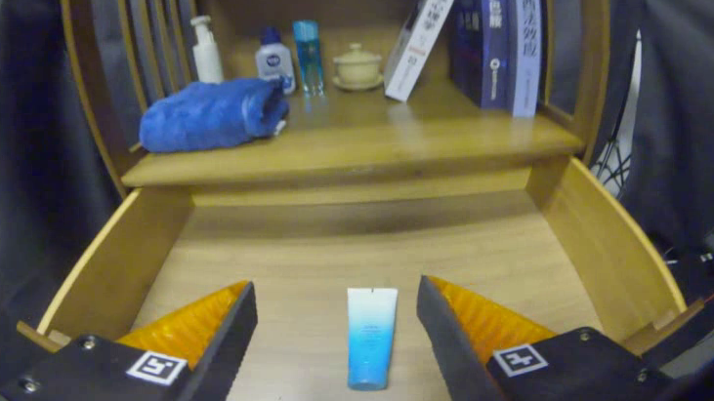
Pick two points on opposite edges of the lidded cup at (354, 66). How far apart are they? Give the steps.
Physical size: about 7.8 cm
Opposite edges: (333, 66), (382, 66)
Apparent size = 382 - 333 = 49 px
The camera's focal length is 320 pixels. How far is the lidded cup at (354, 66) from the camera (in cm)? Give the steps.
Distance from the camera = focal length * physical size / apparent size = 320 * 7.8 / 49 = 50.9 cm
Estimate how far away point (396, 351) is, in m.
0.228
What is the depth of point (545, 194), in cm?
34.5
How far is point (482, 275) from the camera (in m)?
0.287
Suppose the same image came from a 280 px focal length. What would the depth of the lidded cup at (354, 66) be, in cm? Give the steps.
Distance from the camera = focal length * physical size / apparent size = 280 * 7.8 / 49 = 44.6 cm
